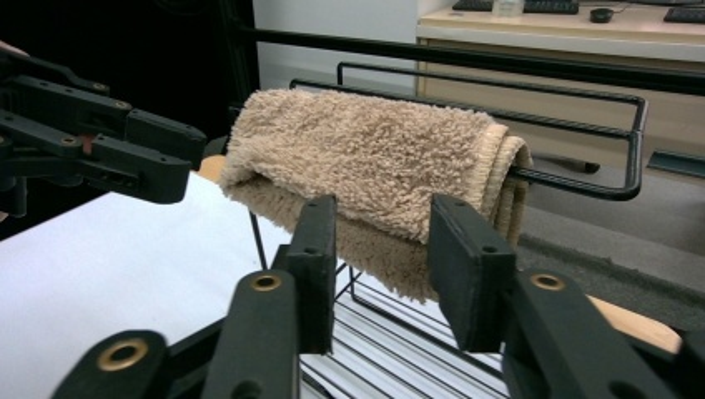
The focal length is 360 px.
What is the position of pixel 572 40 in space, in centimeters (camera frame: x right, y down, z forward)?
(65.2, -46.8, 105.8)

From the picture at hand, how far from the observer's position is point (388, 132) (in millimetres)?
156

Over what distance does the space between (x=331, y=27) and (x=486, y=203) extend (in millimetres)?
1552

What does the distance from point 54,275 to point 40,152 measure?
43.0 centimetres

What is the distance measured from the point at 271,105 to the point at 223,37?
4.858 feet

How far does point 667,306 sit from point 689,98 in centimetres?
63.0

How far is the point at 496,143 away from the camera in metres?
0.14

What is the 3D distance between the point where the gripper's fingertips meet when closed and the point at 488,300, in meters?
0.05

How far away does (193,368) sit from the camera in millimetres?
62

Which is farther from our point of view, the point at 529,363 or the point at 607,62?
the point at 607,62

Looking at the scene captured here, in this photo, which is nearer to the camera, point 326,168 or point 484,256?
point 484,256

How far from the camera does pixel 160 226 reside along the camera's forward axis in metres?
0.54

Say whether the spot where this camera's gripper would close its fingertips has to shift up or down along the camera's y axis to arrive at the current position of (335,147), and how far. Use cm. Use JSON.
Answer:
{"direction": "up", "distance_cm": 3.0}

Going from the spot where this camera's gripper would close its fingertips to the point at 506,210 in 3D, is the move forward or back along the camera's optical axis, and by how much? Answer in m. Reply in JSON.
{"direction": "forward", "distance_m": 0.032}

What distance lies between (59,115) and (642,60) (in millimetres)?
1304

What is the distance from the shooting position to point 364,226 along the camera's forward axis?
14.9 cm

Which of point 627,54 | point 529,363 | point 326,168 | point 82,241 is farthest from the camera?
point 627,54

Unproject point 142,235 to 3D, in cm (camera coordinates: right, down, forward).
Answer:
(-30.7, 5.3, 52.7)

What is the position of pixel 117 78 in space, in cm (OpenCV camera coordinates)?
(-86.9, -44.5, 132.7)

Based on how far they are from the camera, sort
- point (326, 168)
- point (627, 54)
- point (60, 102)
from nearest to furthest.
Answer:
point (326, 168)
point (60, 102)
point (627, 54)

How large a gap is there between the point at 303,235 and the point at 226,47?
160.7 cm

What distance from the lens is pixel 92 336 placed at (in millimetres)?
386

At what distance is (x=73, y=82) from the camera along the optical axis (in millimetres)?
194

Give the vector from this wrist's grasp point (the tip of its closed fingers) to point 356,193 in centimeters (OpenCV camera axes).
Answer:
(-0.7, -0.9, 3.6)

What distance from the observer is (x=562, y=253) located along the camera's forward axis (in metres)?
1.33

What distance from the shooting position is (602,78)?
0.82 metres

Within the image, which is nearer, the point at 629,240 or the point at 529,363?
the point at 529,363
